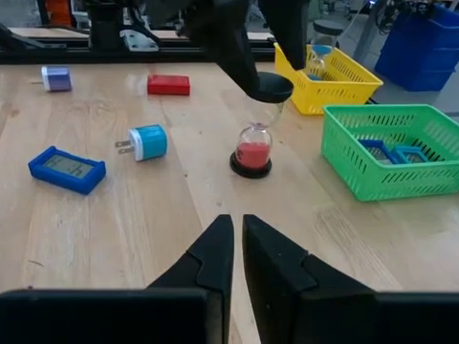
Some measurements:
Operator: If someone looks at this photo as it is, which side, left or right, should they search for the blue-and-white plug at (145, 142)?
Robot: Left.
Operator: To slide the blue rectangle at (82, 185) to the nearest side edge of the photo, which way should it move, right or left?
Robot: Left.
